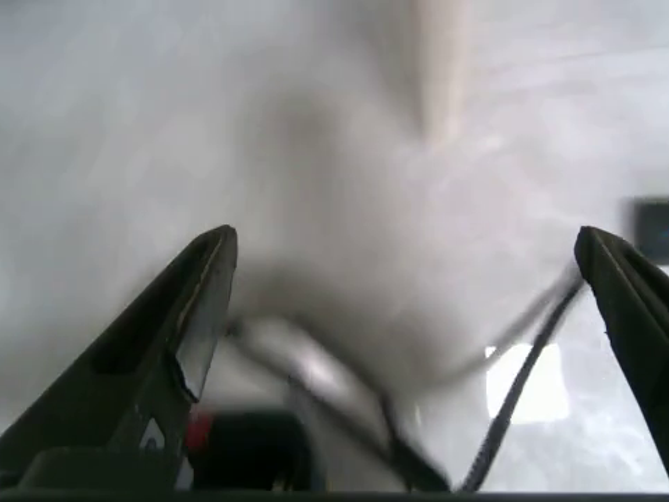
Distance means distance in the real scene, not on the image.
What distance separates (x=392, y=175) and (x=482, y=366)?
0.347 meters

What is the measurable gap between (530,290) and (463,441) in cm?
26.8

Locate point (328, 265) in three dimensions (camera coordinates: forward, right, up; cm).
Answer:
(77.9, -0.9, -2.5)

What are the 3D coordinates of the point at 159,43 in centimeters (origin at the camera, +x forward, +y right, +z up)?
(86.3, -31.8, 38.0)

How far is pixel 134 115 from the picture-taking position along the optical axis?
86.8cm

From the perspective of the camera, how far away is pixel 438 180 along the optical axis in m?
0.751

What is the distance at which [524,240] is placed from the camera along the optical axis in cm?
71.4

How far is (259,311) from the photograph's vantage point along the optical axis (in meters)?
0.796

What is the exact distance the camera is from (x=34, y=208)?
90.9cm

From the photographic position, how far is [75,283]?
891 millimetres

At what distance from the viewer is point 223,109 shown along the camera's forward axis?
83.4 centimetres

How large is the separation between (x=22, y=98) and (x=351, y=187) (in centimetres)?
65.4

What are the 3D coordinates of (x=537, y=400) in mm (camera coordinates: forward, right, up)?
(699, 323, -239)

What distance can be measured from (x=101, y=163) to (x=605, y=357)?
0.933 m

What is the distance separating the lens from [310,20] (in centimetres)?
81.4

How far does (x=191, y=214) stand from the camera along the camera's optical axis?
83.8 cm

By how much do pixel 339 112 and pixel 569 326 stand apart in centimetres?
51.9

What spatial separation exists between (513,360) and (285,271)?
0.405 meters
